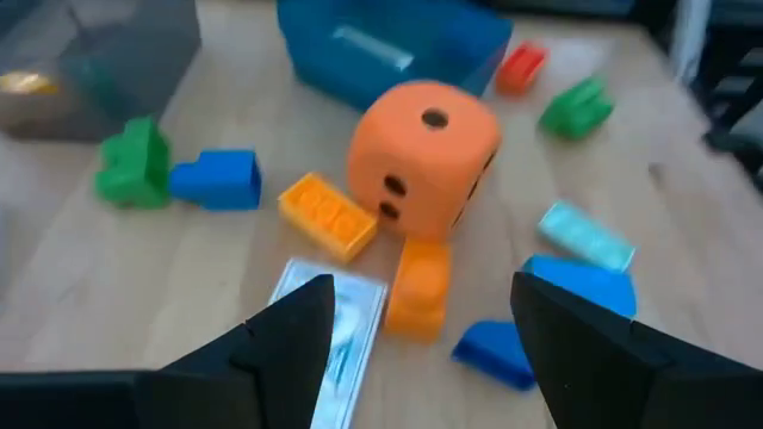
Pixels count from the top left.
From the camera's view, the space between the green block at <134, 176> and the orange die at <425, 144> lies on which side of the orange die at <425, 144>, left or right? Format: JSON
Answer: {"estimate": "left"}
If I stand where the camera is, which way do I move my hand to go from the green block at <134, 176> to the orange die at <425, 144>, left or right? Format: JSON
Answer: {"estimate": "right"}
